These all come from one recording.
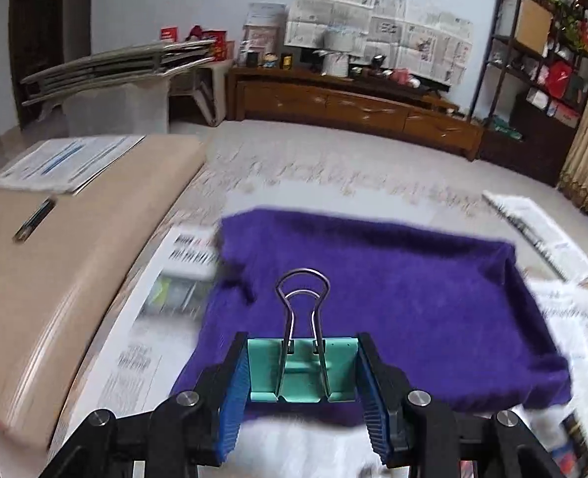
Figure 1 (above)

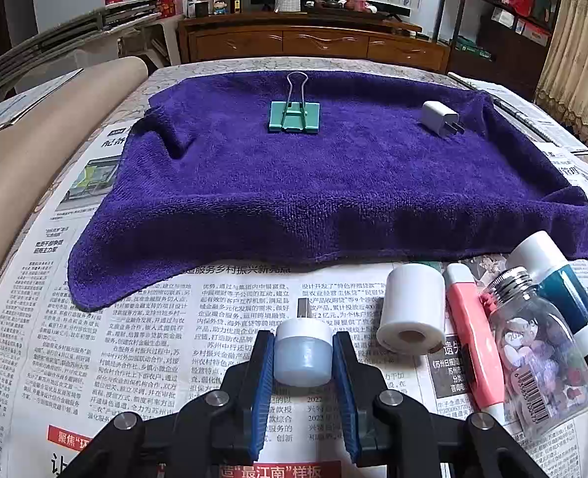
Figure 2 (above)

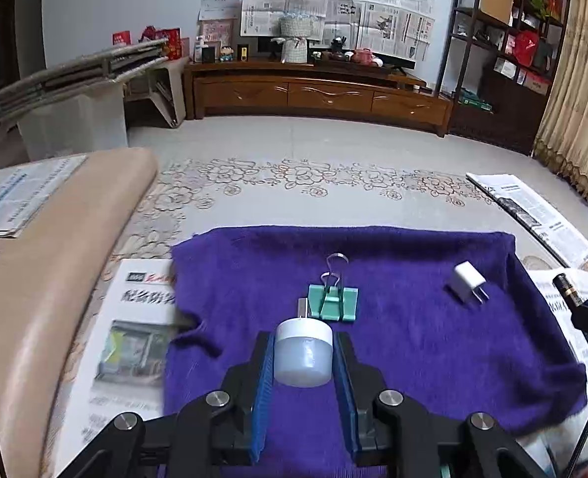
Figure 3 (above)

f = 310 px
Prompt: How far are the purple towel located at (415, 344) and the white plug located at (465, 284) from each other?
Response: Straight line: 8.3 cm.

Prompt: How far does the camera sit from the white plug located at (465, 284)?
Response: Approximately 25.7 cm.

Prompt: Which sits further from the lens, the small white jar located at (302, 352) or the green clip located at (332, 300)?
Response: It's the green clip.

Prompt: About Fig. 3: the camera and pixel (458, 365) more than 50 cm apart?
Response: Nope

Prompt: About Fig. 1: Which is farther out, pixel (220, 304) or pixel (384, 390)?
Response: Pixel (220, 304) lies farther out.

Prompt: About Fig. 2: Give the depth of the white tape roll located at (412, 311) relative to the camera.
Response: I'd say 11.0 cm.

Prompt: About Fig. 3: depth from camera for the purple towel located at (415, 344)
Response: I'd say 22.8 cm.

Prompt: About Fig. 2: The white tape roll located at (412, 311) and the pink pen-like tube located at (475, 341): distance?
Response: About 4.1 cm apart.

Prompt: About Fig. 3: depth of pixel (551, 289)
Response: About 29.0 cm.

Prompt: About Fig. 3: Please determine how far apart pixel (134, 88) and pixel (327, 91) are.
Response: I'd say 125.9 cm.

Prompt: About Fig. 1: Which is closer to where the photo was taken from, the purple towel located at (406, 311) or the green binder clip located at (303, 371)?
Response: The green binder clip is closer.

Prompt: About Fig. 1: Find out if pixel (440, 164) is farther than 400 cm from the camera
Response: Nope

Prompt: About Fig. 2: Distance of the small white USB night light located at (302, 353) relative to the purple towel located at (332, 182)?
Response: It comes to 12.6 cm.

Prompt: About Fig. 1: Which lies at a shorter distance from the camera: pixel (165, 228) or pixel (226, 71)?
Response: I'd say pixel (165, 228).

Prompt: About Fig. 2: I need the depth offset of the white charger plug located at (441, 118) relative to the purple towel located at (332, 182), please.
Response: The white charger plug located at (441, 118) is 4.9 cm farther back.

